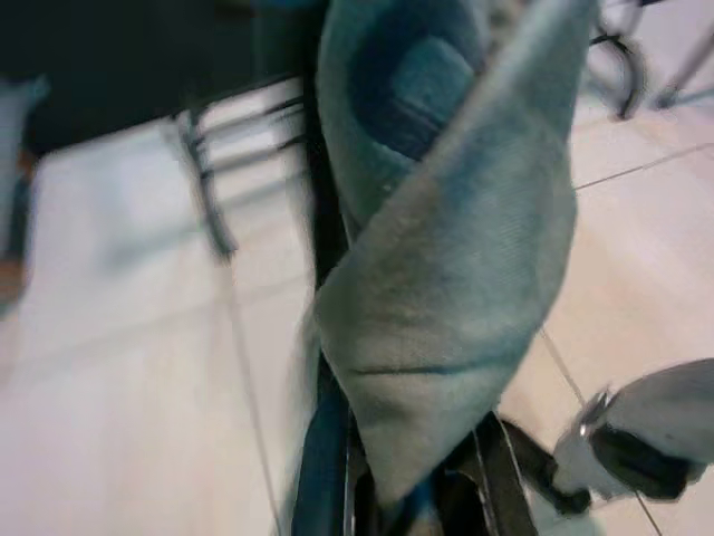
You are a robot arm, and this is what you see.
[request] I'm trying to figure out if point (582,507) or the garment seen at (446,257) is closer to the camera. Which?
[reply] the garment seen at (446,257)
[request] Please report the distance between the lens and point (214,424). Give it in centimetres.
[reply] 82.2 centimetres
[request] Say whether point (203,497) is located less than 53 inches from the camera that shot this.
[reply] yes
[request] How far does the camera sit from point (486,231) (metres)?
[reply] 0.060 metres
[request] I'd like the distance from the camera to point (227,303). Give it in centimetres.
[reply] 95.1 centimetres
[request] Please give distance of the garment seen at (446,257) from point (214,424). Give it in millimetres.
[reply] 858 millimetres
